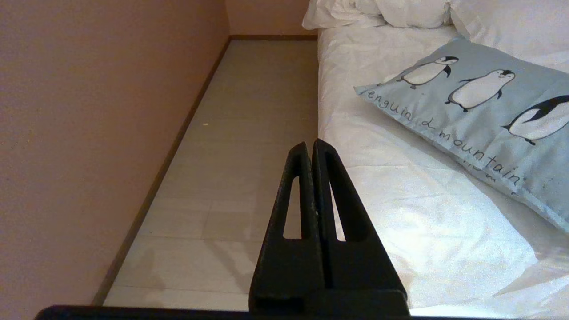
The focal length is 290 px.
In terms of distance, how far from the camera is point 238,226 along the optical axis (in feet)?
3.876

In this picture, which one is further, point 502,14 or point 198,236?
point 198,236

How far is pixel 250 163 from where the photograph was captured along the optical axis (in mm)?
1423

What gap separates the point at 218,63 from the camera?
84.15 inches

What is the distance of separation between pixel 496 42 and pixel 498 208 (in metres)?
0.660

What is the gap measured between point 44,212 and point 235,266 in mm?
603

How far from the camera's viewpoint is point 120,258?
1060 mm

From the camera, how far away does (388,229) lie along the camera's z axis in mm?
521

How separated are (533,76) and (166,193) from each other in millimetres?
1304

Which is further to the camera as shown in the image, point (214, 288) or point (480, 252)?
point (214, 288)

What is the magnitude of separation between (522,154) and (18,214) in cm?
105.8

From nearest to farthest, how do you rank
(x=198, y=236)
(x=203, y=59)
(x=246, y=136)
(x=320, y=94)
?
(x=320, y=94)
(x=198, y=236)
(x=246, y=136)
(x=203, y=59)

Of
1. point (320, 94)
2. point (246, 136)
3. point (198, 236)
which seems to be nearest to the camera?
point (320, 94)

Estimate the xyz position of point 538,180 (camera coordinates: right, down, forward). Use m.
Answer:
(0.412, 0.024, 0.468)

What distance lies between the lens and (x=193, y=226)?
118.3cm

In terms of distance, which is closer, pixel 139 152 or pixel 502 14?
pixel 502 14

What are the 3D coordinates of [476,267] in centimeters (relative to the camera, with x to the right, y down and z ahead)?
(33.5, 18.1, 50.7)

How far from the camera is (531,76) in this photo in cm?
54.3

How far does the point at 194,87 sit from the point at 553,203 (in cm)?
167.8

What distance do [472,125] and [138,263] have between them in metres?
1.147

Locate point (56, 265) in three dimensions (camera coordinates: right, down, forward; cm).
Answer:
(-63.5, 27.6, 78.7)

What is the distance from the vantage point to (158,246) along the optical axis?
1.127 meters

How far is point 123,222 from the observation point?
108.1 centimetres
